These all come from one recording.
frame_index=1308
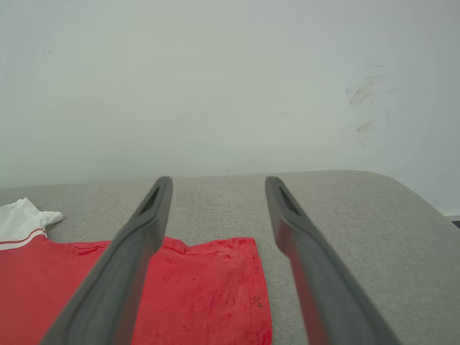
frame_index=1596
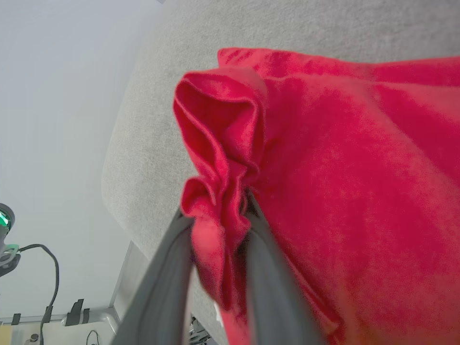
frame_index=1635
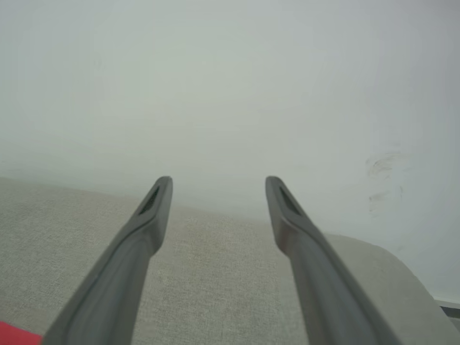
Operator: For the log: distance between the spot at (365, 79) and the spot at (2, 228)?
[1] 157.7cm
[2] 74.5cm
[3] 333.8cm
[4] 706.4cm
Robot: 2
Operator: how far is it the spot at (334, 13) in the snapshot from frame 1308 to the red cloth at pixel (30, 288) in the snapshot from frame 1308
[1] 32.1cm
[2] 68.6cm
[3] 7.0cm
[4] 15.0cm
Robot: 2
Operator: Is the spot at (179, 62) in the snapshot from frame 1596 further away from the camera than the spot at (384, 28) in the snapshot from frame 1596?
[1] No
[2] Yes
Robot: 2
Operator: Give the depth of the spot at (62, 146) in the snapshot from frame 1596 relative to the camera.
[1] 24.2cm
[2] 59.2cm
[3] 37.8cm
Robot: 2
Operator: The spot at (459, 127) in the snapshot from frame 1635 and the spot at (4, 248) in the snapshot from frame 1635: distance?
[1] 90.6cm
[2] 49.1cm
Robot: 1
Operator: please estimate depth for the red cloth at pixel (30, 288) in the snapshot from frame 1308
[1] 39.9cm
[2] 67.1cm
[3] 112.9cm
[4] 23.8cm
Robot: 4
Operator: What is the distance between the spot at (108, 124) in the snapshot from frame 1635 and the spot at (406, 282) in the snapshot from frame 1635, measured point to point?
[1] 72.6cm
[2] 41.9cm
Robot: 1
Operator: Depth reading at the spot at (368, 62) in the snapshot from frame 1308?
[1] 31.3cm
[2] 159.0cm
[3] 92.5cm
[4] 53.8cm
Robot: 4
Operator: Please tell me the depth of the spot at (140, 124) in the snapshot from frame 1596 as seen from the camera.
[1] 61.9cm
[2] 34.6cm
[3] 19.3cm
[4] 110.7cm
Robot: 2
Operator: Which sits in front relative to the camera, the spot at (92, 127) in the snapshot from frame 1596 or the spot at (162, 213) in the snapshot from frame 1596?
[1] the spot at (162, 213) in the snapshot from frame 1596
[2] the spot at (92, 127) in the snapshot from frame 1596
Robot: 1
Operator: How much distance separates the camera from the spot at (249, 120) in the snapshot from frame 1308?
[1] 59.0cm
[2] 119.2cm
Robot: 1
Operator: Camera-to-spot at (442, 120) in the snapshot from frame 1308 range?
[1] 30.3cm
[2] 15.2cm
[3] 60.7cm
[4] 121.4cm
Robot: 3
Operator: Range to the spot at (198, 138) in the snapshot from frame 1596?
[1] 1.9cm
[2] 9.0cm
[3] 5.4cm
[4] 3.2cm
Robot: 2
